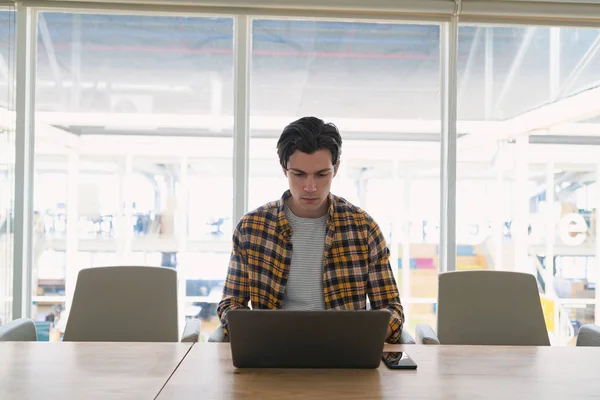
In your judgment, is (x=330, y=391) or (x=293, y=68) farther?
(x=293, y=68)

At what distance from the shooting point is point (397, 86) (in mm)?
3887

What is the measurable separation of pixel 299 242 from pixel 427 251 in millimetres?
1769

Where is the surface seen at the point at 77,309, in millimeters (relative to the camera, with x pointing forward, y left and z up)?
(2520, 932, -458)

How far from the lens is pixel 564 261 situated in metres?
3.91

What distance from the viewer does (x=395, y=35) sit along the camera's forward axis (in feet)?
12.5

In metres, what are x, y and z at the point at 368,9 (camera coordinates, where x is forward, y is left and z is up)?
(3.59, -0.41, 1.14)

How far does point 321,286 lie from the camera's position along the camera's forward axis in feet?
7.43

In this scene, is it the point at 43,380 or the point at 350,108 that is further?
the point at 350,108

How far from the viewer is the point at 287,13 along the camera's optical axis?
363cm

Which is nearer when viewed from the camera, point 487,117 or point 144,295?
point 144,295

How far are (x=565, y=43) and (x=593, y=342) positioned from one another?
7.67ft

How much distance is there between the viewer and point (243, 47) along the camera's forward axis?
3.67m

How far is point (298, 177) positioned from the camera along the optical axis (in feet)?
7.29

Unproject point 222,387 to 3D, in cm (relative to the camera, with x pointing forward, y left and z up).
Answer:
(141, 18, -44)

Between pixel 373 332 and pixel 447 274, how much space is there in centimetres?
119

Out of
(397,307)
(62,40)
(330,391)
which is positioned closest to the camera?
(330,391)

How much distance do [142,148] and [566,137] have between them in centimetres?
273

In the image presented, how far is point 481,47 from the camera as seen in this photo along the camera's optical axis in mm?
3838

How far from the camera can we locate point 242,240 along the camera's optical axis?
2.31 m

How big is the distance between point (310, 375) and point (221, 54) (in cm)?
270

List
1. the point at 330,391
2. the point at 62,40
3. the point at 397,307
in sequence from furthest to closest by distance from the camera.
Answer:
1. the point at 62,40
2. the point at 397,307
3. the point at 330,391

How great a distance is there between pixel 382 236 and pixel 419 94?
181 cm
